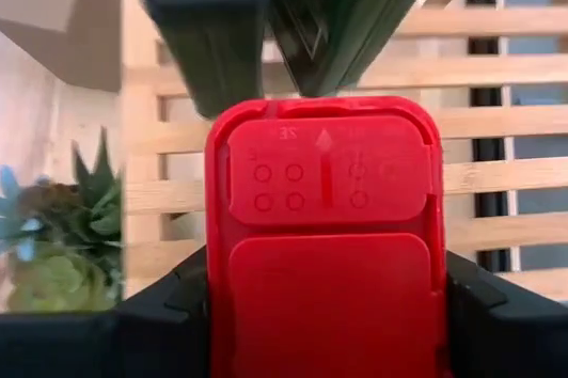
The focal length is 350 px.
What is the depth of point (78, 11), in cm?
22.6
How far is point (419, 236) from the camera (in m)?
0.069
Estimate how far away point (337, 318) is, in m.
0.064
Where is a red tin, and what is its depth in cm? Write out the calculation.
Pixel: (325, 207)
Opposite edges: (207, 243), (444, 235)
Span in the image = √((444 − 207)² + (243 − 235)²) = 237 px
True span ≈ 4.7 cm
Distance from the camera = focal length × true span / span in the image = 350 × 4.7 / 237 = 6.9 cm
